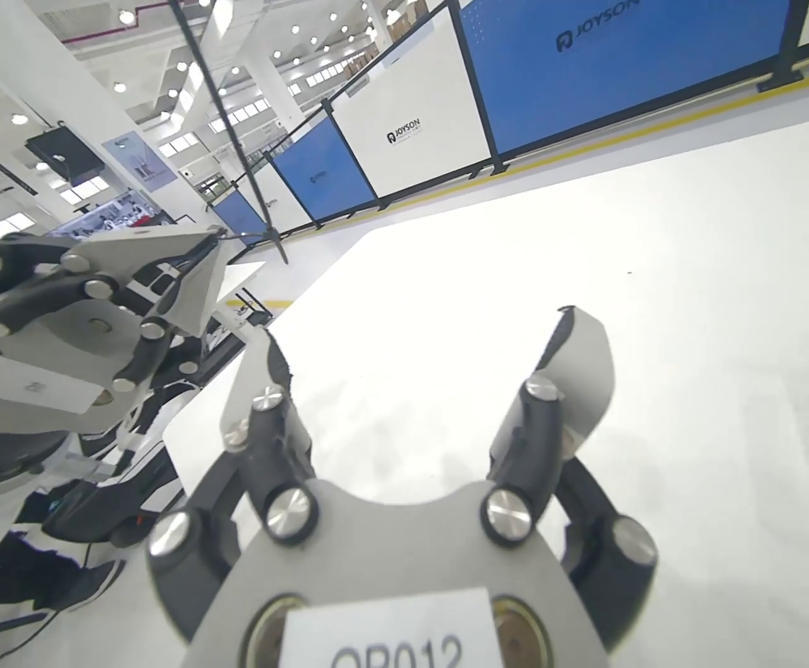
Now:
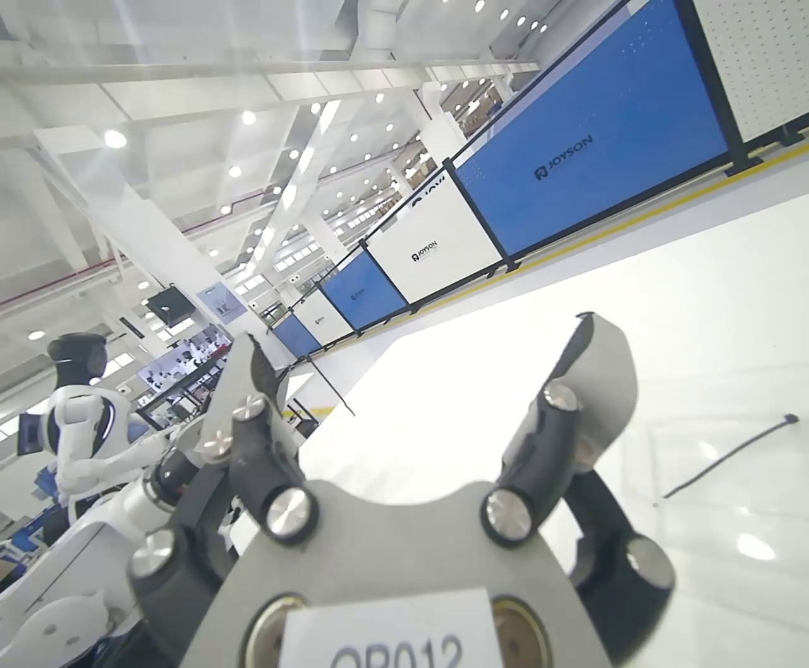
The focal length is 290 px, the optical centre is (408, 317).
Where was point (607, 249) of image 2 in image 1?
[607, 161]
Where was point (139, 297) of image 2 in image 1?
[18, 137]
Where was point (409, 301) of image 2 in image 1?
[379, 194]
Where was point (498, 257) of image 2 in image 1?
[487, 153]
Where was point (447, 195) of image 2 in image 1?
[440, 56]
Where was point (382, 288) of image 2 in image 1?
[348, 173]
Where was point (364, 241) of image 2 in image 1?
[328, 103]
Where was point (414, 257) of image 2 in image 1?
[390, 137]
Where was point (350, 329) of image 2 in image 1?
[308, 218]
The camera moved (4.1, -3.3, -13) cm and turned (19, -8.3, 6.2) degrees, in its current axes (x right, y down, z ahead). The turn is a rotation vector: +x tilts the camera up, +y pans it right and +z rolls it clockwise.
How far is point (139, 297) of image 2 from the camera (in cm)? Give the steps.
Match in image 1: (18, 137)
Lens distortion: too large to triangulate
Depth by eye ≈ 469.8 cm
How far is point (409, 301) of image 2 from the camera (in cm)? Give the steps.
Match in image 1: (379, 194)
Lens distortion: small
Without the rotation = (379, 194) rotated by (-19, 8.3, -6.2) degrees = (415, 298)
Shift in x = 415 - 409 = 6 px, too small to triangulate
Depth by eye ≈ 352.1 cm
